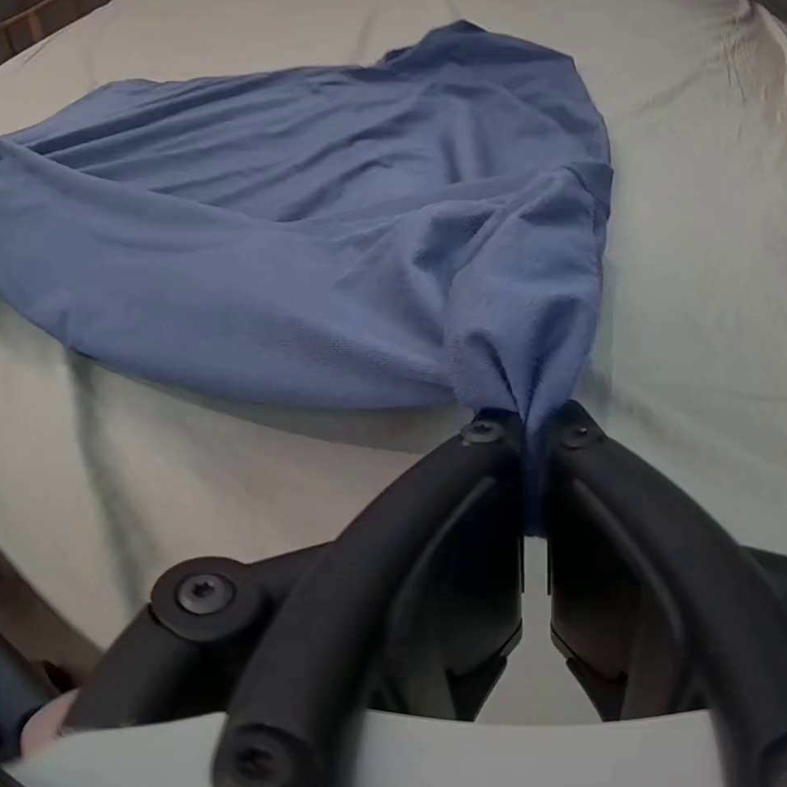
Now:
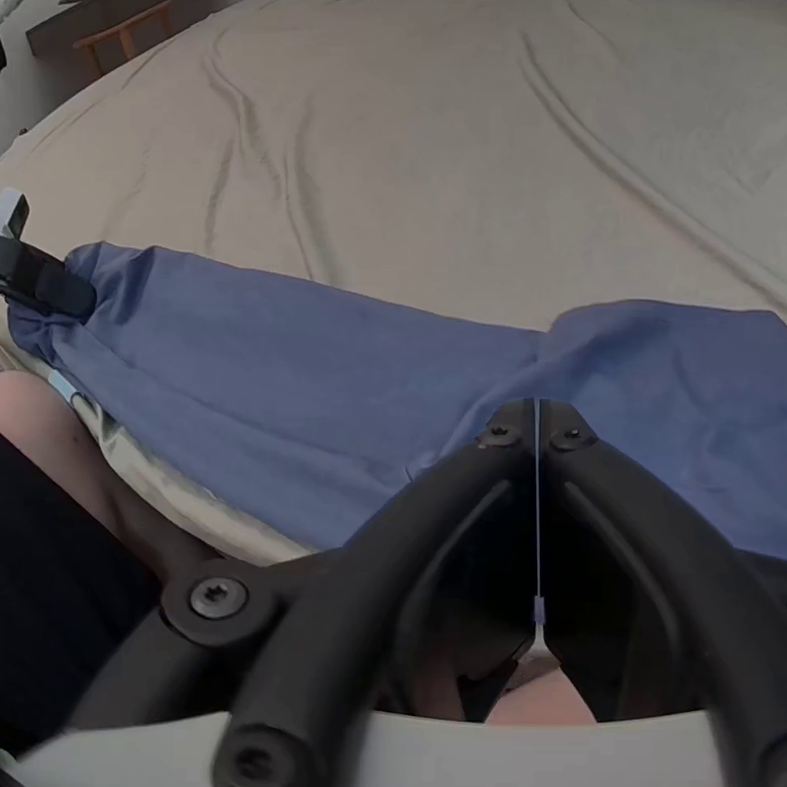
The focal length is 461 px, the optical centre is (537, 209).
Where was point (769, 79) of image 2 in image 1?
[627, 54]
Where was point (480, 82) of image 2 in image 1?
[297, 61]
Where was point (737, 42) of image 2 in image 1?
[609, 19]
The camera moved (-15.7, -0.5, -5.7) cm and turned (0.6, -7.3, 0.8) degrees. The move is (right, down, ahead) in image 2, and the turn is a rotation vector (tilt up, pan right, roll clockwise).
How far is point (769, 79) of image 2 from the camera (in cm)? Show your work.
Match in image 1: (627, 54)
Lens distortion: too large to triangulate
Estimated depth ≈ 60.7 cm
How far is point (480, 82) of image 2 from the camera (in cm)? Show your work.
Match in image 1: (297, 61)
Lens distortion: too large to triangulate
Estimated depth ≈ 59.6 cm
